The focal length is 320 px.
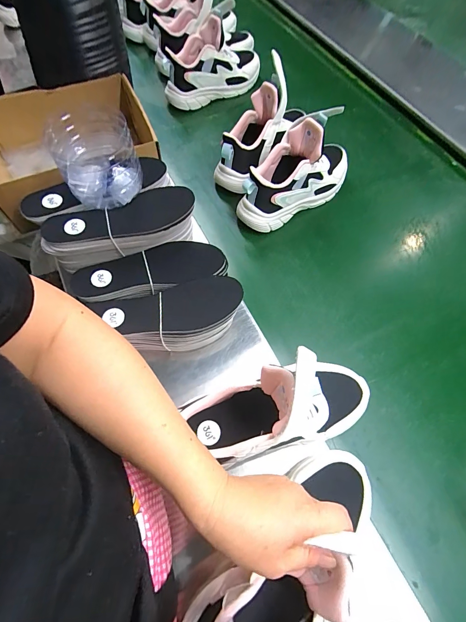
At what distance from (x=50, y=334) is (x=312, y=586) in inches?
11.33

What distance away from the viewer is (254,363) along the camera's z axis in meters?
0.443

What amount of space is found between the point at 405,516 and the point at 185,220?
477 mm

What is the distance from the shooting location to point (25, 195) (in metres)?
0.461

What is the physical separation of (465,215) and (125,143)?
0.614 metres

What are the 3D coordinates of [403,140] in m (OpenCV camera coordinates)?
(0.368, -0.367, 0.683)

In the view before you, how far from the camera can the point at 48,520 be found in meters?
0.162

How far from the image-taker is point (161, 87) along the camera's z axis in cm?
78.8

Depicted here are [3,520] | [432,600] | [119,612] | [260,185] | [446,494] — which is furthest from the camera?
[260,185]

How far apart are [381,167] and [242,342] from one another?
1.606 ft

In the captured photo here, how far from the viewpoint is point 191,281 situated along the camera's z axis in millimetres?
444

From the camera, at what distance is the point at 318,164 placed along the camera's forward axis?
548 mm

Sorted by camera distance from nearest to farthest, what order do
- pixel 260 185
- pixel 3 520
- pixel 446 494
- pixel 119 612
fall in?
1. pixel 3 520
2. pixel 119 612
3. pixel 446 494
4. pixel 260 185

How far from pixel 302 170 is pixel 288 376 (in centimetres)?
37.1

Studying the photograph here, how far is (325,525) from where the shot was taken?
0.765 ft

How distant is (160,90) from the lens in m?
0.770

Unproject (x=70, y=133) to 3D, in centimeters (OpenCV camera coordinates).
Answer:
(-21.5, -23.6, 42.0)

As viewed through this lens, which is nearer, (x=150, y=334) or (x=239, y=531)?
(x=239, y=531)

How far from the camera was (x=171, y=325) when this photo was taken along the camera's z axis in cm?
40.4

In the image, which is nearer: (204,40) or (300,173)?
(300,173)

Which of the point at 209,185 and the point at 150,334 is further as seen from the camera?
the point at 209,185

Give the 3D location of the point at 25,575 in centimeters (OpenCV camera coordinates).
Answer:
(-9.5, 12.1, 14.5)

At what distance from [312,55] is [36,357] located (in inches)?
42.52
